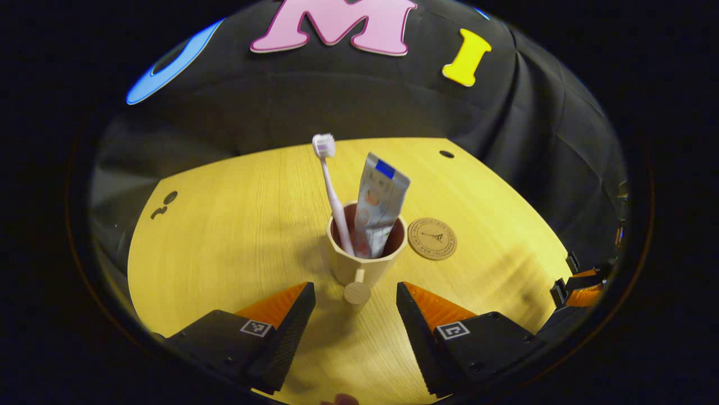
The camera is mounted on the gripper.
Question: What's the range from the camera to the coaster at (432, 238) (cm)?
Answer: The camera sees the coaster at (432, 238) at a depth of 27.7 cm.

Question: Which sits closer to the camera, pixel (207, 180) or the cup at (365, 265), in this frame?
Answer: Between pixel (207, 180) and the cup at (365, 265), the one more in the foreground is the cup at (365, 265).

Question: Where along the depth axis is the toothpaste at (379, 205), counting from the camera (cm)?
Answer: The range from the camera to the toothpaste at (379, 205) is 13.9 cm.

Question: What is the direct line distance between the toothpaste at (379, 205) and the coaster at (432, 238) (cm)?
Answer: Between the toothpaste at (379, 205) and the coaster at (432, 238), the distance is 18.4 cm.

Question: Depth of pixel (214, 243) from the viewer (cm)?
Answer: The distance between the lens and pixel (214, 243) is 22.4 cm.

